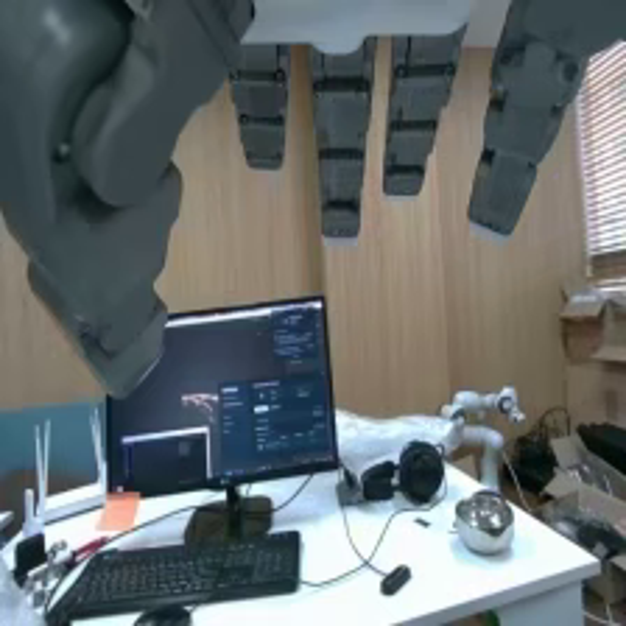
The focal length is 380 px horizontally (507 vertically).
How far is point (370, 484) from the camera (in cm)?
98.0
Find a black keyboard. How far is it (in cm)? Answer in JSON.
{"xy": [115, 582], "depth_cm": 73.9}
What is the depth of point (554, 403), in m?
3.191
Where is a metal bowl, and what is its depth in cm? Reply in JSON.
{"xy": [484, 521], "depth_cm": 74.7}
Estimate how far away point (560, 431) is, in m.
3.167
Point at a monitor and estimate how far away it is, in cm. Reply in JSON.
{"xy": [244, 395], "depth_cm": 95.1}
